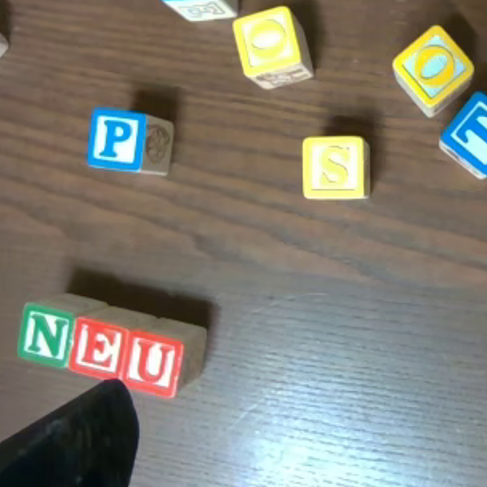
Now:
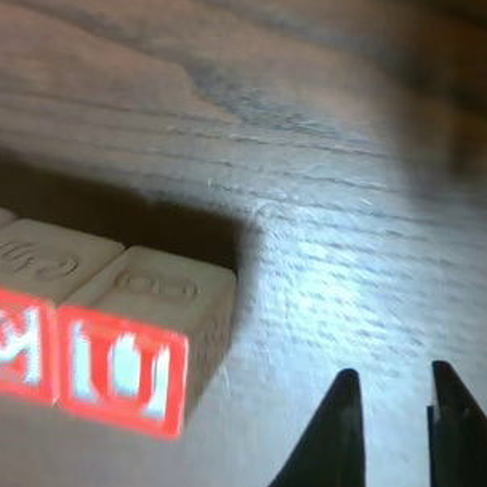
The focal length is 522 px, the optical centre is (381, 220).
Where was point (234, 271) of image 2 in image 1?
[206, 328]
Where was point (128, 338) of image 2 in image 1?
[158, 345]
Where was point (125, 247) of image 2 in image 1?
[157, 318]
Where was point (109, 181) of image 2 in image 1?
[155, 287]
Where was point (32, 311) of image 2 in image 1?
[119, 335]
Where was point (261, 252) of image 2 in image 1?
[220, 318]
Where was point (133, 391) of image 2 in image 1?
[156, 372]
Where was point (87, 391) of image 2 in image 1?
[135, 374]
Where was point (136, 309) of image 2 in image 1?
[162, 334]
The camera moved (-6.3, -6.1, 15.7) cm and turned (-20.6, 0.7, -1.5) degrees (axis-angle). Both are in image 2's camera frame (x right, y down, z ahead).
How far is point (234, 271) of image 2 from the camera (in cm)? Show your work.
In image 1: (206, 328)
Lens distortion: small
Corrected for the turn = (206, 328) rotated by (20.6, -0.7, 1.5) degrees = (200, 134)
Parallax in y = 134 - 271 = -137 px
Pixels from centre = 134 - 220 = -86 px
Depth = (focal length · move down - pixels from centre · move ahead) / parallax = (522 · (-6.1) - (-86) · 15.7) / (-137) = (-3184.2 - (-1350.2)) / (-137) = -1834 / (-137) = 13.4 cm
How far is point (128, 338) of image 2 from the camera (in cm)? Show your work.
In image 1: (158, 345)
Lens distortion: small
Corrected for the turn = (158, 345) rotated by (20.6, -0.7, 1.5) degrees = (154, 149)
Parallax in y = 149 - 338 = -189 px
Pixels from centre = 149 - 220 = -71 px
Depth = (focal length · move down - pixels from centre · move ahead) / parallax = (522 · (-6.1) - (-71) · 15.7) / (-189) = (-3184.2 - (-1114.7)) / (-189) = -2069.5 / (-189) = 10.9 cm
